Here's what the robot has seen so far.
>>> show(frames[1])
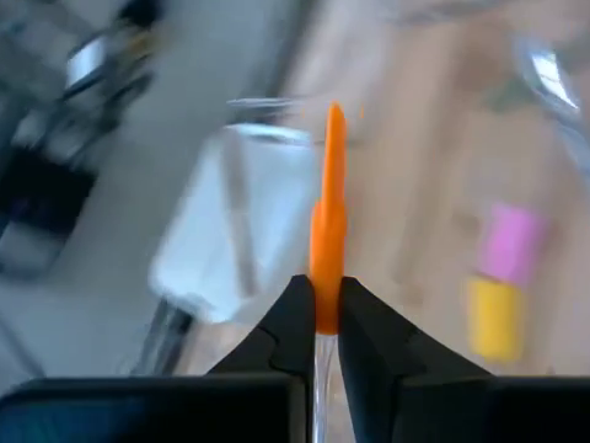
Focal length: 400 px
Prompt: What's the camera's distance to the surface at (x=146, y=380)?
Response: Around 3.5 cm.

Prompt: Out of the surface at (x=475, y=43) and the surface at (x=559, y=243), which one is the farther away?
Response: The surface at (x=475, y=43).

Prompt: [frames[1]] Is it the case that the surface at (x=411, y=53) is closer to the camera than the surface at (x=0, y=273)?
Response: Yes.

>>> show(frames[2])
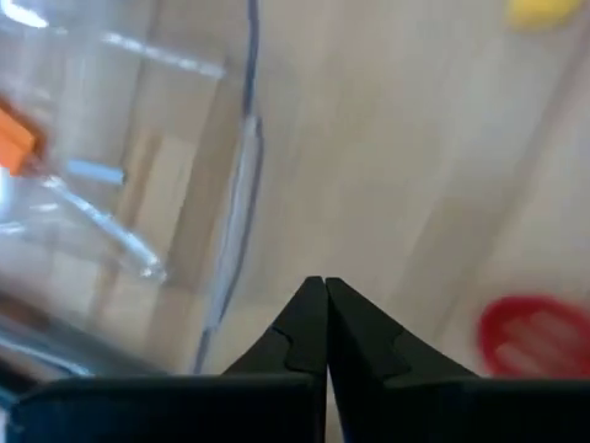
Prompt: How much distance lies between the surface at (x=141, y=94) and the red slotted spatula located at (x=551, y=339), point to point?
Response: Around 26.2 cm.

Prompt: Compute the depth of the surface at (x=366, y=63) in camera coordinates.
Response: Around 20.4 cm.

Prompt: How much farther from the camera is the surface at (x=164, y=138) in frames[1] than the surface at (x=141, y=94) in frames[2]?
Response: 209.0 cm.

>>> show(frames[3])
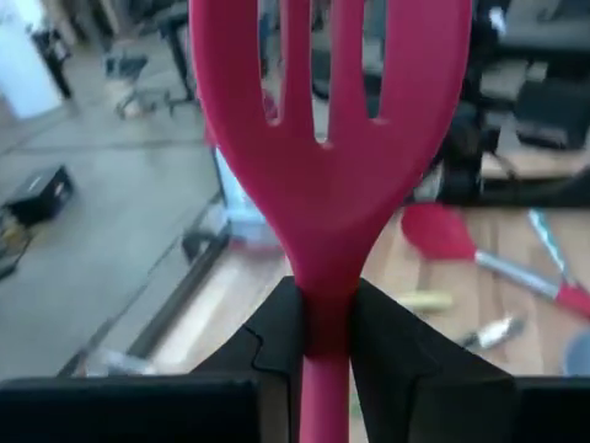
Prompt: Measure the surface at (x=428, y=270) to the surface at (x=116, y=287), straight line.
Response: Around 193.4 cm.

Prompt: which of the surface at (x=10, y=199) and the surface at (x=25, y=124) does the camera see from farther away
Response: The surface at (x=25, y=124).

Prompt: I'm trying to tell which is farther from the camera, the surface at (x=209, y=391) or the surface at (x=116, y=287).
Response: The surface at (x=116, y=287).

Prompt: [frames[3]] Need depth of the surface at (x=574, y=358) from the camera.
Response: Around 37.7 cm.

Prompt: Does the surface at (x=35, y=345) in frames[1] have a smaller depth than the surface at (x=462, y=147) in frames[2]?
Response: No.

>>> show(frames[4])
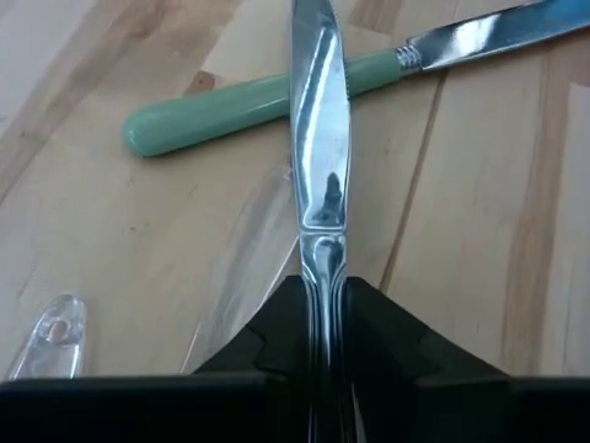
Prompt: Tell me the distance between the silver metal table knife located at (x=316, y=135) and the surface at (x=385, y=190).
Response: Around 2.6 cm.

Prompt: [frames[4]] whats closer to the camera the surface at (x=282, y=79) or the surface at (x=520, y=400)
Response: The surface at (x=520, y=400).

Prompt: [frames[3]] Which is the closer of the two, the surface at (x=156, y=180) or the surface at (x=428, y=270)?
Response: The surface at (x=428, y=270).

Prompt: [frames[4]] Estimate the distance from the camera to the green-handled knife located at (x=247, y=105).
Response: Around 12.0 cm.

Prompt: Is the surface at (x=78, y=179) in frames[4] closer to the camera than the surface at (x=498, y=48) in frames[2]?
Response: Yes.

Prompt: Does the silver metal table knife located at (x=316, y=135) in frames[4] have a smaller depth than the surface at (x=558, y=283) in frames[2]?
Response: Yes.

